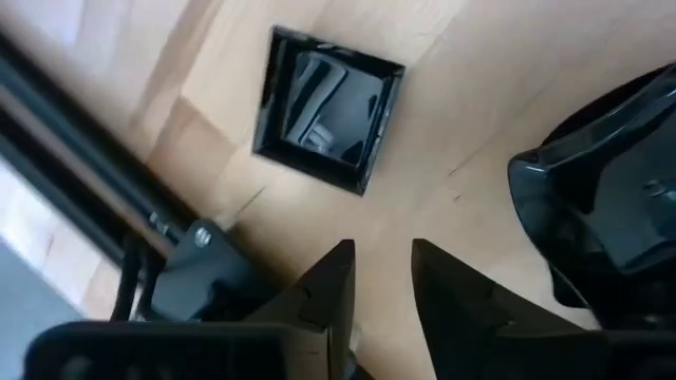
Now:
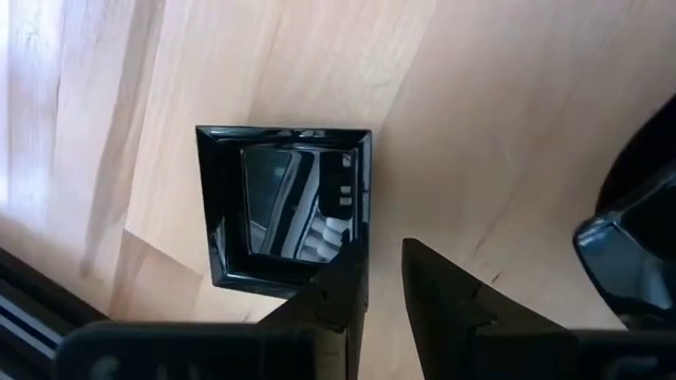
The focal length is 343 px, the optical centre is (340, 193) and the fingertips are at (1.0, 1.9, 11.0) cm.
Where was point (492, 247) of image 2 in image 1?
[461, 176]
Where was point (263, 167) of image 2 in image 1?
[311, 71]
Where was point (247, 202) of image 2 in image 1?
[290, 95]
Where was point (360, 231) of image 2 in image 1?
[373, 141]
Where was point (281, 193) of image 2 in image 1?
[315, 95]
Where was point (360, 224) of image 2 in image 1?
[375, 136]
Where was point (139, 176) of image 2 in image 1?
[206, 50]
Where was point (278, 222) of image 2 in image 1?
[314, 118]
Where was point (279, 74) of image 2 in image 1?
[346, 1]
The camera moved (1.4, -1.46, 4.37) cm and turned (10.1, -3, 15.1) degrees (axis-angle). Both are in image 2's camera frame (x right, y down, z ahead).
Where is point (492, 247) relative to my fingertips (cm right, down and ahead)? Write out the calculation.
In image 1: (461, 176)
Lens distortion: small
Corrected for the turn = (461, 176) rotated by (-10.1, 3, -15.1) degrees = (480, 202)
Disparity in y = 202 - 247 = -45 px
Pixels from centre = 202 - 193 = 9 px
Depth = (focal length * move down - pixels from centre * move ahead) / disparity = (343 * (-1.46) - 9 * 4.37) / (-45) = (-500.78 - 39.33) / (-45) = -540.11 / (-45) = 12.0 cm
Right of the camera = (x - centre x) * depth / focal length = (492 - 340) * 12.0 / 343 = 5.3 cm
Down from the camera = (y - centre y) * depth / focal length = (247 - 193) * 12.0 / 343 = 1.9 cm
From the fingertips = (right, down, depth) - fingertips = (5.3, 1.9, 12.0) - (1.0, 1.9, 11.0) = (4.3, 0.0, 1.0) cm
Would the fingertips close on that exact spot? maybe
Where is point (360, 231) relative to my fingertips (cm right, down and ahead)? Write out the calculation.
In image 1: (373, 141)
Lens distortion: small
Corrected for the turn = (373, 141) rotated by (-10.1, 3, -15.1) degrees = (384, 192)
Disparity in y = 192 - 231 = -39 px
Pixels from centre = 192 - 193 = -1 px
Depth = (focal length * move down - pixels from centre * move ahead) / disparity = (343 * (-1.46) - (-1) * 4.37) / (-39) = (-500.78 - (-4.37)) / (-39) = -496.41 / (-39) = 12.7 cm
Right of the camera = (x - centre x) * depth / focal length = (360 - 340) * 12.7 / 343 = 0.7 cm
Down from the camera = (y - centre y) * depth / focal length = (231 - 193) * 12.7 / 343 = 1.4 cm
From the fingertips = (right, down, depth) - fingertips = (0.7, 1.4, 12.7) - (1.0, 1.9, 11.0) = (-0.3, -0.5, 1.7) cm
Would the fingertips close on that exact spot? no
